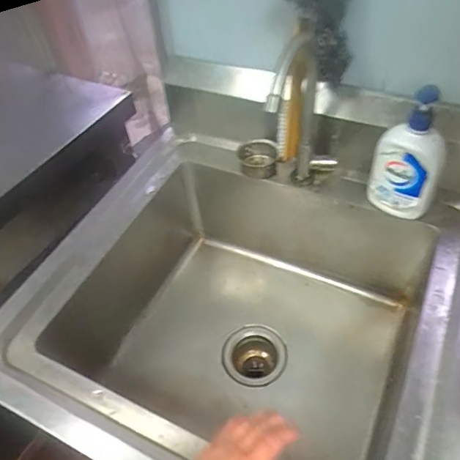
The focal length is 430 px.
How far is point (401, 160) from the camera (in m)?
0.570
